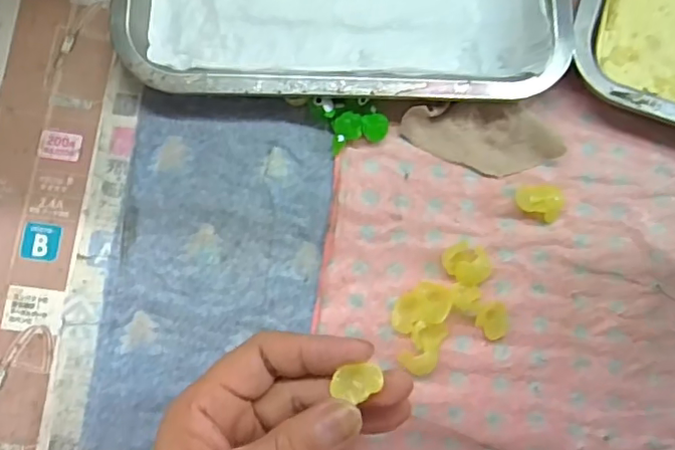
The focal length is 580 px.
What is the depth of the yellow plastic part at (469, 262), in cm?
33.0
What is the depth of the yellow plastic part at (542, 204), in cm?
33.8
